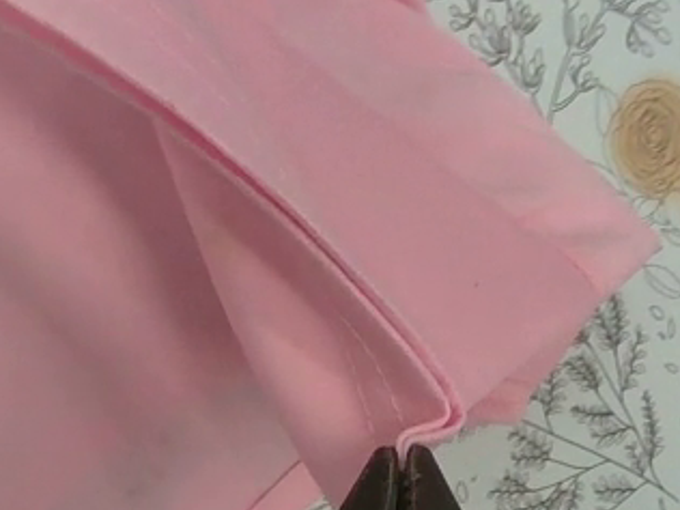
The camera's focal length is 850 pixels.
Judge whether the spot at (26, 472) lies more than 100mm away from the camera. yes
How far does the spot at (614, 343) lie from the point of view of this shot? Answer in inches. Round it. 11in
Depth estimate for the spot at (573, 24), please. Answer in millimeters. 274mm
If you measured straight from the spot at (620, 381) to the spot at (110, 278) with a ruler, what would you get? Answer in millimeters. 172mm
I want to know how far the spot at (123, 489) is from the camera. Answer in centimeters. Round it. 23cm
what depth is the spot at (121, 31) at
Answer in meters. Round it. 0.17m
